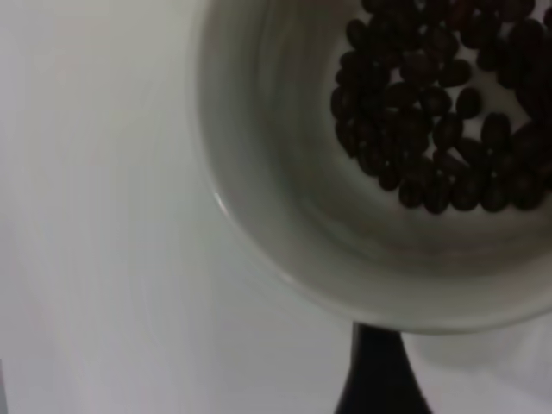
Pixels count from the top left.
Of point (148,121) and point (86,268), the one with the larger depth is point (86,268).
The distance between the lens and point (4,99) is 28.9 centimetres.
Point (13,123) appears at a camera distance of 29.0 centimetres.
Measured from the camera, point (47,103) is 27.4 centimetres away.
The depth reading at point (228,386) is 25.6 centimetres.
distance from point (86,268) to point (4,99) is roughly 10.2 centimetres
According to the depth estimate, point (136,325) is 28.1 centimetres from the camera.
